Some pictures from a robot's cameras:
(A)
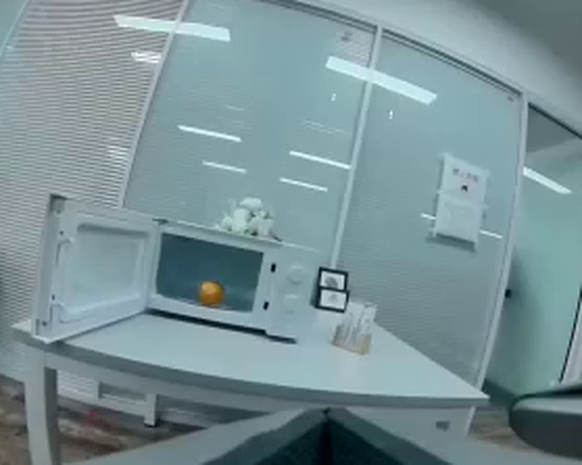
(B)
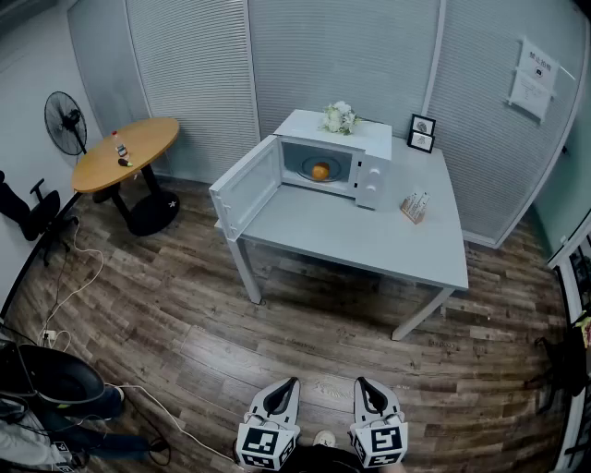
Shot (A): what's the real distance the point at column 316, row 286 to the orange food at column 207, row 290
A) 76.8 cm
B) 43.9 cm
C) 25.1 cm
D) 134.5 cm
A) 76.8 cm
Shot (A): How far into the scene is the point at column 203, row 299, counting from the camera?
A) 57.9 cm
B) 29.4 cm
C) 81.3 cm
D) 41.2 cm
C) 81.3 cm
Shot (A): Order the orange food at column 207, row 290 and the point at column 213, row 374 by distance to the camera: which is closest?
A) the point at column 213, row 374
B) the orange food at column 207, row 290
A) the point at column 213, row 374
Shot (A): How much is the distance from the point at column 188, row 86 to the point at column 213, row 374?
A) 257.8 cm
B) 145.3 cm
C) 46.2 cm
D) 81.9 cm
B) 145.3 cm
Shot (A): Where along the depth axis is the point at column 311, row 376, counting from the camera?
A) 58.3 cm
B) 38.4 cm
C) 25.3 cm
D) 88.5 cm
A) 58.3 cm
